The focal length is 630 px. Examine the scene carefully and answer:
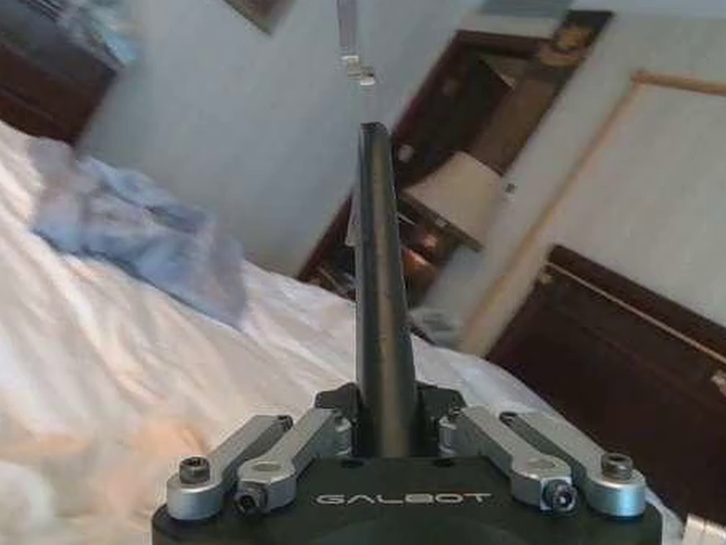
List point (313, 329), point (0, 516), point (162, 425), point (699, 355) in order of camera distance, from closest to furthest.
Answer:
point (0, 516), point (162, 425), point (313, 329), point (699, 355)

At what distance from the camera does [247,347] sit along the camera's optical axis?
3.486 feet

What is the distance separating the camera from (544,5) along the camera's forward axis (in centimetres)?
322.3

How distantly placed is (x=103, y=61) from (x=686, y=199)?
233.1 cm

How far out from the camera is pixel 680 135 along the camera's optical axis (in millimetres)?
2320

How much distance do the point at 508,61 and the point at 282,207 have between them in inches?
59.36

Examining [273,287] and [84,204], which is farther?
[273,287]

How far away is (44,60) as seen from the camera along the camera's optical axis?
2.53m

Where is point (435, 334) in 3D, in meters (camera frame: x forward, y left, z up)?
(2.444, -0.276, -0.237)

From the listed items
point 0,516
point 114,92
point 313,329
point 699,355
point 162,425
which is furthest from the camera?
point 114,92

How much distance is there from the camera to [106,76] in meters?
2.66

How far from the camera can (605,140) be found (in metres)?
2.58

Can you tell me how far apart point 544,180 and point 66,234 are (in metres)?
2.21

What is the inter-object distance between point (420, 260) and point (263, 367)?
5.770 feet

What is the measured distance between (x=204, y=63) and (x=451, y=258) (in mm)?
1620

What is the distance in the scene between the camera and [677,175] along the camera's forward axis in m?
2.26

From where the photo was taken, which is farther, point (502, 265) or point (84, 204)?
point (502, 265)

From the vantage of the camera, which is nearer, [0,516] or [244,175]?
[0,516]

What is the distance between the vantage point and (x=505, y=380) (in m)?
2.07

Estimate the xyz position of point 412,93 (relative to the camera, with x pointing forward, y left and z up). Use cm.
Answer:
(380.9, -30.0, 108.0)

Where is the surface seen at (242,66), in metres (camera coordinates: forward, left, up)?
(3.320, 0.637, 1.093)

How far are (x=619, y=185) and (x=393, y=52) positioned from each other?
68.81 inches

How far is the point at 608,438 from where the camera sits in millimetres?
2022
